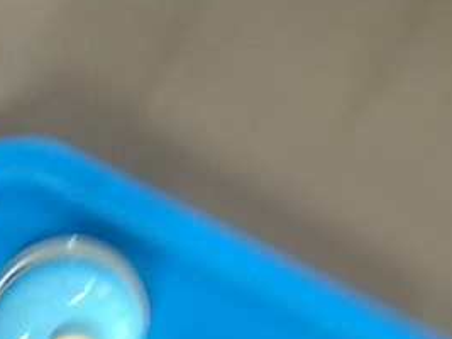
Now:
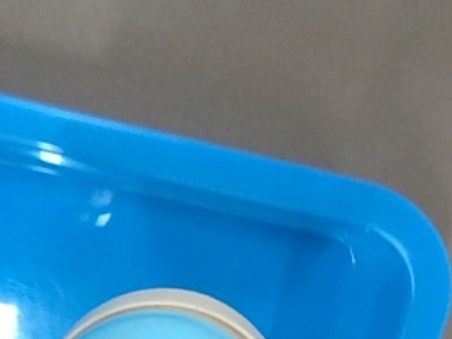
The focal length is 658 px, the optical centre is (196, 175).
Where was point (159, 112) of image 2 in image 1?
[310, 250]
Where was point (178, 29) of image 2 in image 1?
[342, 192]
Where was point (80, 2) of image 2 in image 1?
[280, 155]
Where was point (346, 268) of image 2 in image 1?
out of view
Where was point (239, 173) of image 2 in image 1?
[382, 323]
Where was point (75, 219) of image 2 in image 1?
[227, 320]
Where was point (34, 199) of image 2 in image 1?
[201, 299]
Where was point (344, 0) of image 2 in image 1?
out of view
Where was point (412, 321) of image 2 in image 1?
out of view
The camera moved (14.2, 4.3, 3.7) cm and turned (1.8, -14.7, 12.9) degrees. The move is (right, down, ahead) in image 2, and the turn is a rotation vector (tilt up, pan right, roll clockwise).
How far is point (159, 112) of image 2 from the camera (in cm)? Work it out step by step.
In image 1: (310, 250)
Lens distortion: small
Corrected for the turn = (310, 250) rotated by (-1.8, 14.7, -12.9) degrees = (514, 228)
Shift in x = 514 - 159 = 355 px
Pixels from centre = 514 - 196 = 318 px
Depth = (focal length * move right - pixels from centre * move ahead) / shift = (658 * 14.2 - 318 * 3.7) / 355 = (9343.6 - 1176.6) / 355 = 8167 / 355 = 23.0 cm
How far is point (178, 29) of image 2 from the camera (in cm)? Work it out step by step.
In image 1: (342, 192)
Lens distortion: small
Corrected for the turn = (342, 192) rotated by (-1.8, 14.7, -12.9) degrees = (536, 159)
Shift in x = 536 - 178 = 358 px
Pixels from centre = 536 - 196 = 340 px
Depth = (focal length * move right - pixels from centre * move ahead) / shift = (658 * 14.2 - 340 * 3.7) / 358 = (9343.6 - 1258) / 358 = 8085.6 / 358 = 22.6 cm
